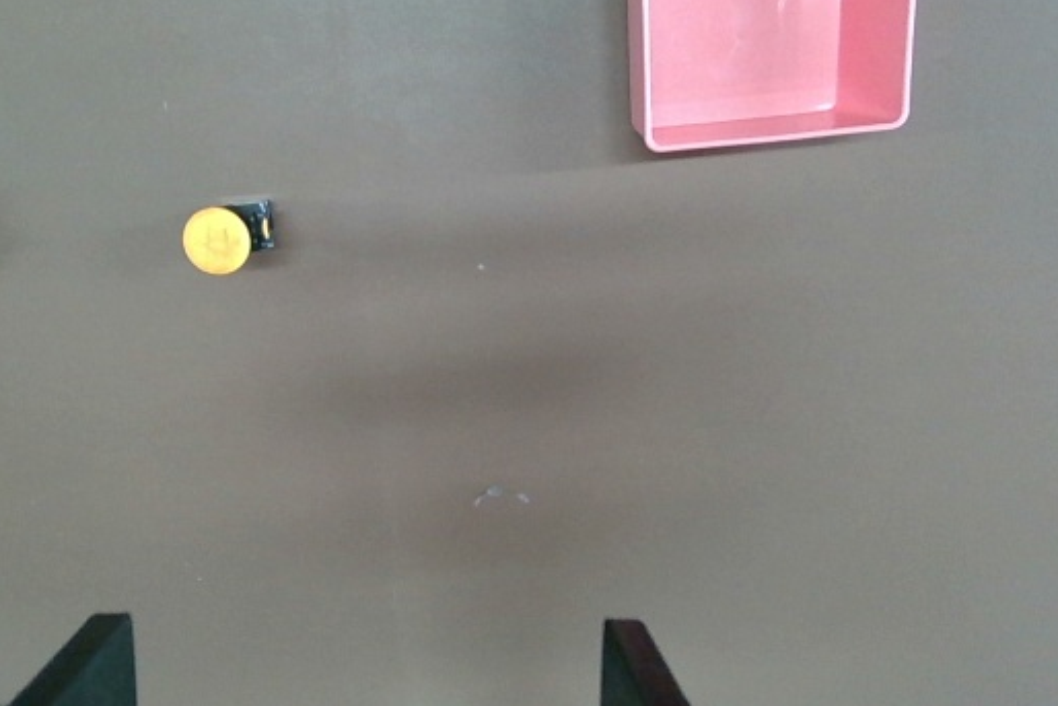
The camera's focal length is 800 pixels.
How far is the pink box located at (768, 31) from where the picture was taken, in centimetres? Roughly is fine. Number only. 49
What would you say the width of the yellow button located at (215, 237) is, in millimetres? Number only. 37
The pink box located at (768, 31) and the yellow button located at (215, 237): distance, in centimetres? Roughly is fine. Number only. 36
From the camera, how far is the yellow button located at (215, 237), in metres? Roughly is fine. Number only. 0.46
